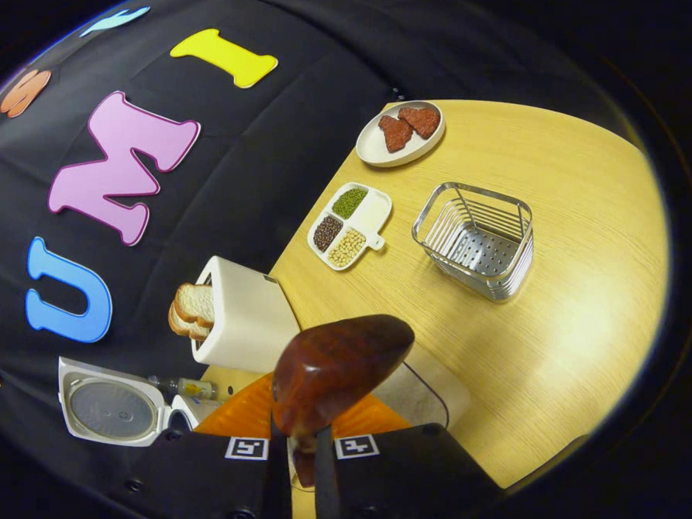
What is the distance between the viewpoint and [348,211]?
1.458 ft

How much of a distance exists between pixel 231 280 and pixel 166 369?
56.0 centimetres

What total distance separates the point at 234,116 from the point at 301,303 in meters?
0.531

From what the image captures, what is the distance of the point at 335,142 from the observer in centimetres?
66.3

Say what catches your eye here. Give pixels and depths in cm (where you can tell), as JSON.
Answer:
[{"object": "wire chopstick holder", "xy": [475, 239]}, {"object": "white toaster", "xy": [244, 317], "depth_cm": 32.9}]

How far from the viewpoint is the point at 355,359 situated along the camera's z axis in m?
0.065

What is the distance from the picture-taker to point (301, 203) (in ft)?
2.200

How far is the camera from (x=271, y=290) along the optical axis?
1.478 feet

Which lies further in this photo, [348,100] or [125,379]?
[348,100]

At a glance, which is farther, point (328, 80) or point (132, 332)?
point (328, 80)

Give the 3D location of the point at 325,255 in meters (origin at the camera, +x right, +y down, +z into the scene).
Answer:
(-0.037, -0.009, 0.443)

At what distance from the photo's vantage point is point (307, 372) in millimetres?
63

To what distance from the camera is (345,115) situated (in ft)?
2.132

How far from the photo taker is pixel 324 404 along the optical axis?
68 millimetres

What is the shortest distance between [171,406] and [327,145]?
33.14 inches

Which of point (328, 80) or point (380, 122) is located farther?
point (328, 80)

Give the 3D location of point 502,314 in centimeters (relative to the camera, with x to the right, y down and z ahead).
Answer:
(16.7, 6.3, 21.8)

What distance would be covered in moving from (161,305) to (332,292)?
0.488m
